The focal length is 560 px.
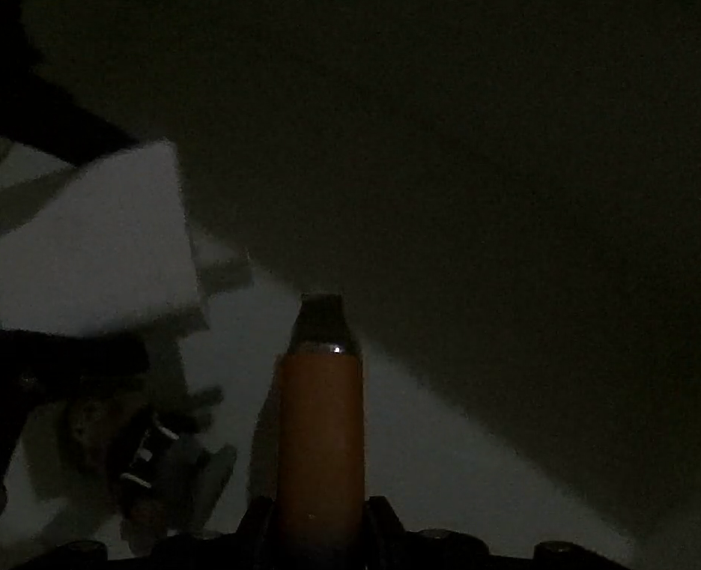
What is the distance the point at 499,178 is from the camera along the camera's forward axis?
0.222m

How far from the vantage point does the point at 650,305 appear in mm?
206

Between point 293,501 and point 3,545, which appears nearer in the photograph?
point 293,501

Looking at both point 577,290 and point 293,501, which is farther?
point 577,290

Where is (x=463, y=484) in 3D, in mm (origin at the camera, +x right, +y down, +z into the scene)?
(42, 71, 191)

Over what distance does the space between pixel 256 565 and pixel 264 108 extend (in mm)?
192

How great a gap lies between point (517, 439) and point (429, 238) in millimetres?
84

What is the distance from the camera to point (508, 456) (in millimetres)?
194

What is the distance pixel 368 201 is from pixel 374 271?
2.9 centimetres

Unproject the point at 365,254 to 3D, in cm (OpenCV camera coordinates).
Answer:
(0.6, -1.2, 21.6)

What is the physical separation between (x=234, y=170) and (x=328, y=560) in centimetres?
16.3

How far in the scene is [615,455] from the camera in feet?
0.637

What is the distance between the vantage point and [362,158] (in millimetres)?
226

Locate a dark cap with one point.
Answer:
(323, 321)

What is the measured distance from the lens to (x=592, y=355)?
0.668ft

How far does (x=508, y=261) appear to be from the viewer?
0.214 metres

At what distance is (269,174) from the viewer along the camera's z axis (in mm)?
226
